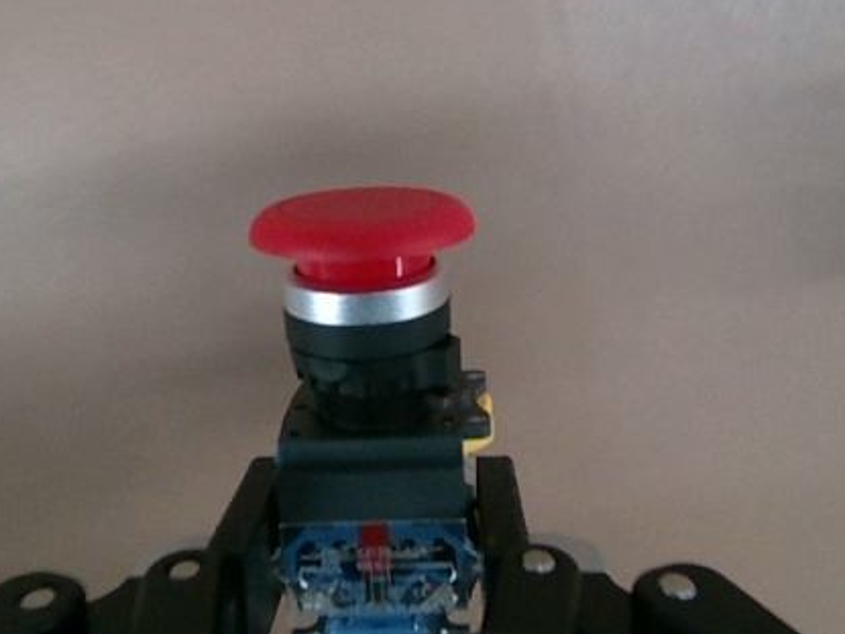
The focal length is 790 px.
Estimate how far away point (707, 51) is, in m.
0.307
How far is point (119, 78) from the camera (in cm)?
33.4
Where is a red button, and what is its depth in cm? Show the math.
Location: (353, 239)
Edge pixels: (251, 240), (461, 240)
Span in the image = 461 − 251 = 210 px
True span ≈ 3.7 cm
Distance from the camera = focal length × true span ÷ span in the image = 790 × 3.7 ÷ 210 = 13.9 cm
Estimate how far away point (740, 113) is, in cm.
31.0
